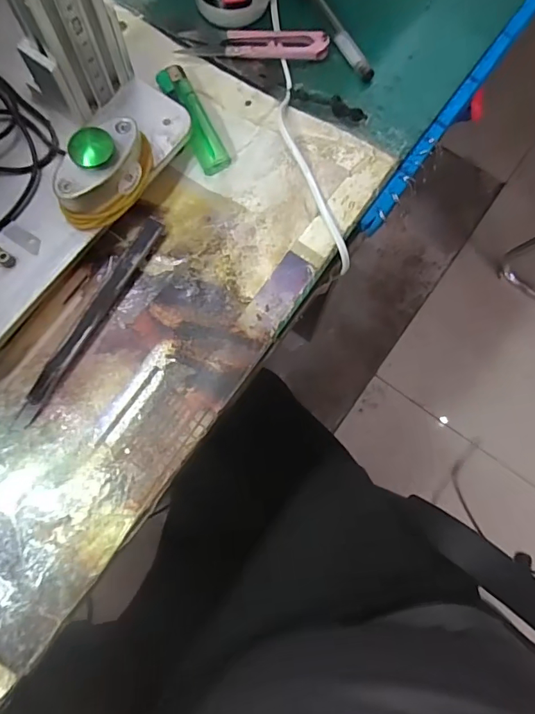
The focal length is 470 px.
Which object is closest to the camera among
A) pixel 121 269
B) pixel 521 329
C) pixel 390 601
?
pixel 121 269

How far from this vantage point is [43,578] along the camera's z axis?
0.783ft

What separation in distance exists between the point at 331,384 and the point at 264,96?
77.0 cm

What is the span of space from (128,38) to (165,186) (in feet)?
0.374

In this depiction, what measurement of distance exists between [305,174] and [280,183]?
0.053ft

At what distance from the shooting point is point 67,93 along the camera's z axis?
0.256m

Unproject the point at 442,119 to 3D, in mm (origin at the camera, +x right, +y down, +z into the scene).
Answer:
(112, -151, 296)

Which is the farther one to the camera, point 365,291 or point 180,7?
point 365,291

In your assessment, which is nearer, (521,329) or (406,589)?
(406,589)

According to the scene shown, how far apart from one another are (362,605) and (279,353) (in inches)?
26.81

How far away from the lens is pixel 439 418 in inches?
36.81

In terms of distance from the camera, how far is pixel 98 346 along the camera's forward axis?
0.271 m

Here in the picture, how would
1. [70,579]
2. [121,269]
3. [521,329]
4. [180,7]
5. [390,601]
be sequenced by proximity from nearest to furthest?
[70,579] → [121,269] → [180,7] → [390,601] → [521,329]

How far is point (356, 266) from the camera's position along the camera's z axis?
109.7 centimetres

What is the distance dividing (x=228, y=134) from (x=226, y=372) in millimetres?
157

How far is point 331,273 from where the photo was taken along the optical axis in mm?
288

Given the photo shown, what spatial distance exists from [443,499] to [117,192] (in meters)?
0.757

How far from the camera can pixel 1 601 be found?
23.5 cm

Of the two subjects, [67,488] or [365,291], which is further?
[365,291]

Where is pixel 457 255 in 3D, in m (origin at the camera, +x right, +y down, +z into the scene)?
(0.446, -0.239, 1.095)

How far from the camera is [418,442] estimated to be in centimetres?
93.5

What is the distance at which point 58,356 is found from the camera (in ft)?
0.856

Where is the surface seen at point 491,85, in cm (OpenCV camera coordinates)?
(52.5, -63.5, 108.9)
